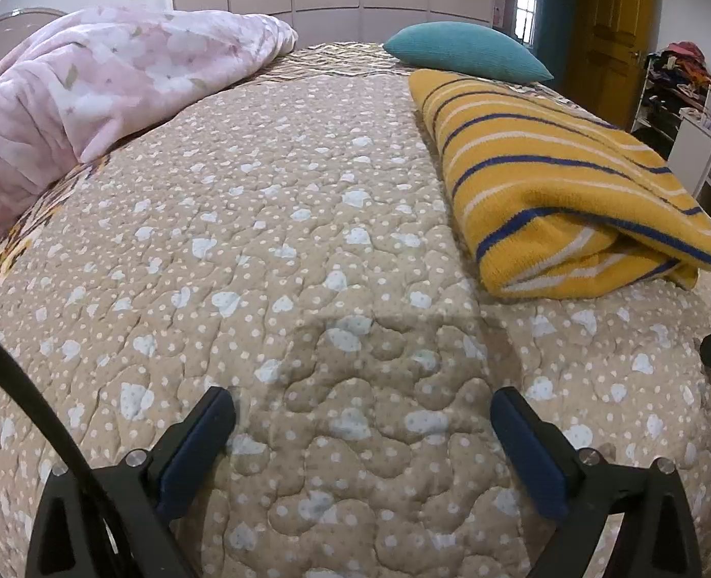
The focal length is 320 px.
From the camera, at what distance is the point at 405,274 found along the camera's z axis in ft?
0.46

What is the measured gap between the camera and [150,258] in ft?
0.51

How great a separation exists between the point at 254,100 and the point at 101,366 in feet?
1.38

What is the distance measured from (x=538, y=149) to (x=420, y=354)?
0.11m

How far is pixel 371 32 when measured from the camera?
1487 mm

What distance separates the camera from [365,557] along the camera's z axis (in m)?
0.07

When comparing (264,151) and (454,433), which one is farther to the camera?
(264,151)

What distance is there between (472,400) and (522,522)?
4.8cm

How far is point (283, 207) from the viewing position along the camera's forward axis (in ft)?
0.60

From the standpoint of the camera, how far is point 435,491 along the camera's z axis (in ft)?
0.26

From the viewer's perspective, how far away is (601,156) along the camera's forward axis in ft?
0.40

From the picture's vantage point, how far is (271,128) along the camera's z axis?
0.946ft

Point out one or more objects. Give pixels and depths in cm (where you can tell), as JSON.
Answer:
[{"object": "yellow striped garment", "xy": [561, 172], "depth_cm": 10.8}, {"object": "tan quilted bedspread", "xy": [264, 243], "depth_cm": 15.9}, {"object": "yellow door", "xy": [611, 34]}, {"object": "teal pillow", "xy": [463, 49], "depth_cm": 54.7}, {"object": "pink floral blanket", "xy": [86, 91]}]

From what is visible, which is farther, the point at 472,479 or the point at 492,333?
the point at 492,333

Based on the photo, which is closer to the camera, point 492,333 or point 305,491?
point 305,491

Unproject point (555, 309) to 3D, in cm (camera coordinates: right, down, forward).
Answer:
(9.2, 0.9, 12.3)

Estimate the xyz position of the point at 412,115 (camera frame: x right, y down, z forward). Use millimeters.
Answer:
(61, -188, 299)

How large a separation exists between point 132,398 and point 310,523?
0.09m
